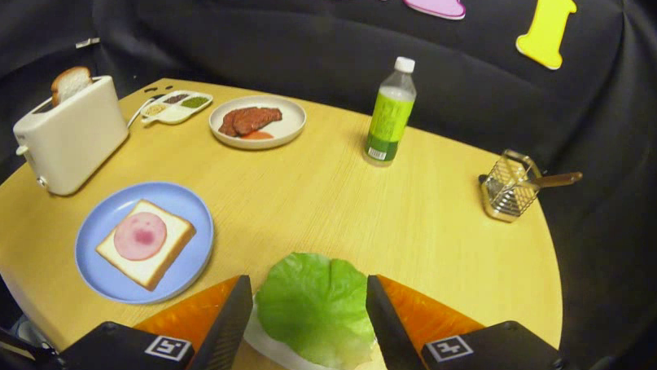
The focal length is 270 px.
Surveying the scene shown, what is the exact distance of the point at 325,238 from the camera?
344 mm

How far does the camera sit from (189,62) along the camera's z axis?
2.275 feet

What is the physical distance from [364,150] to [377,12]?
0.375m

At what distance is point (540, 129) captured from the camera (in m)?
0.559

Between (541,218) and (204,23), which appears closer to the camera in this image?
(541,218)

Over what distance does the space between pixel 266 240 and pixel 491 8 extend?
0.706m

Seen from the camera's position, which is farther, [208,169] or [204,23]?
[204,23]

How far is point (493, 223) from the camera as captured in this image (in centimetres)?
38.7

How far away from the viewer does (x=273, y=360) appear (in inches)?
8.06

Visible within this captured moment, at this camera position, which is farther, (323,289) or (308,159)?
(308,159)

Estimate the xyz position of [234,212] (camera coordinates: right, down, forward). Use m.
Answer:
(-0.132, 0.045, 0.361)

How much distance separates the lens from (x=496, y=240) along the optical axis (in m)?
0.358

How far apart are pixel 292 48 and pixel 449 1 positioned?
0.415 meters

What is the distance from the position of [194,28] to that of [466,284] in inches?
37.28

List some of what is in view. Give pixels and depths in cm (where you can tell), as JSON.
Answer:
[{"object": "toasted bread slice", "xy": [71, 84]}, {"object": "green bottle", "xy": [392, 114], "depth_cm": 40.2}, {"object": "small white plate", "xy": [290, 359], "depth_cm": 20.6}, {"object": "green lettuce leaf", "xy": [314, 306], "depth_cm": 23.9}, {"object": "small divided condiment dish", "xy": [177, 106], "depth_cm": 55.6}, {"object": "handle", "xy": [560, 180]}]

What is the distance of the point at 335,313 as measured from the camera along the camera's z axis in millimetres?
234

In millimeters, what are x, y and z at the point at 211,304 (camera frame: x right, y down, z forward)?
(-56, 67, 109)

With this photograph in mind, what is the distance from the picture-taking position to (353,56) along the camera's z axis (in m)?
0.576
